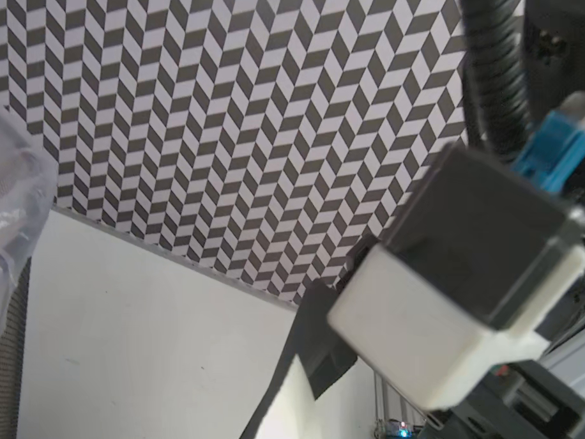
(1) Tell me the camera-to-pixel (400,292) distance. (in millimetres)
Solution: Roughly 88 millimeters.
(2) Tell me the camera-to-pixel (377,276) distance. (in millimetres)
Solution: Roughly 91 millimeters.
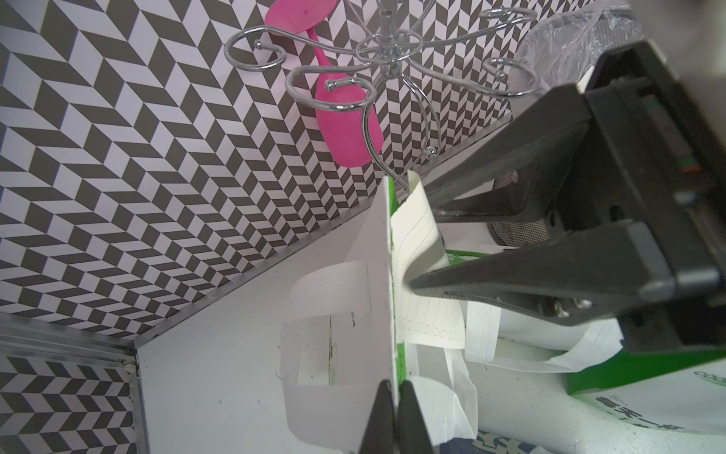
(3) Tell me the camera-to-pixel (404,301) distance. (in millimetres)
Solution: Roughly 122 millimeters.
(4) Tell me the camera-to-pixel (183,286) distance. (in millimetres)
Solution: Roughly 473 millimeters.
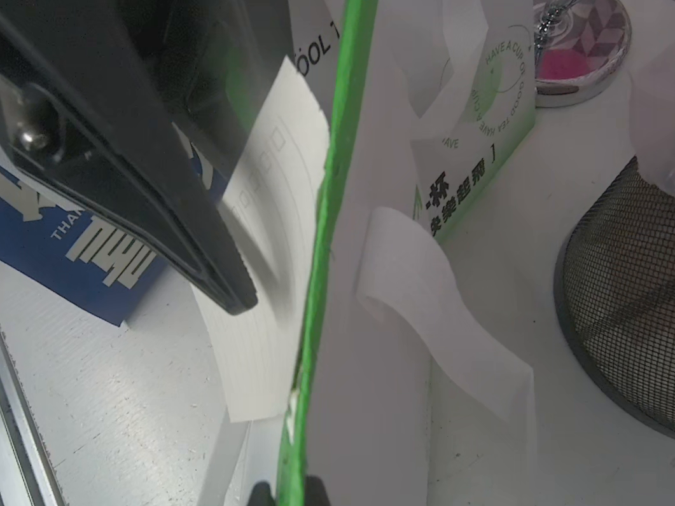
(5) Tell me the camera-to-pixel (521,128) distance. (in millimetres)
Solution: Roughly 381 millimeters.
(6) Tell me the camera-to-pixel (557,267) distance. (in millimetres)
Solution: Roughly 382 millimeters.
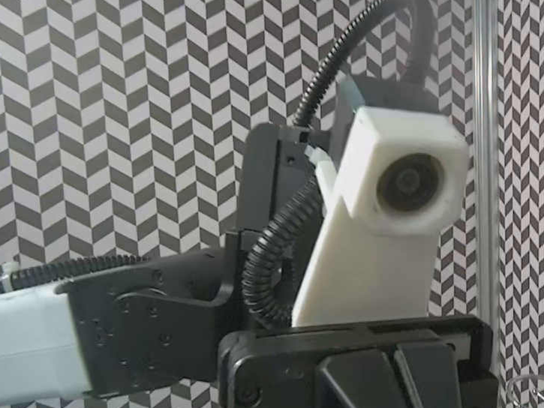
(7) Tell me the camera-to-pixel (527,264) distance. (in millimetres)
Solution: Roughly 664 millimeters.
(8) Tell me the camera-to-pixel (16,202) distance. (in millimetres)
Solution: Roughly 758 millimeters.
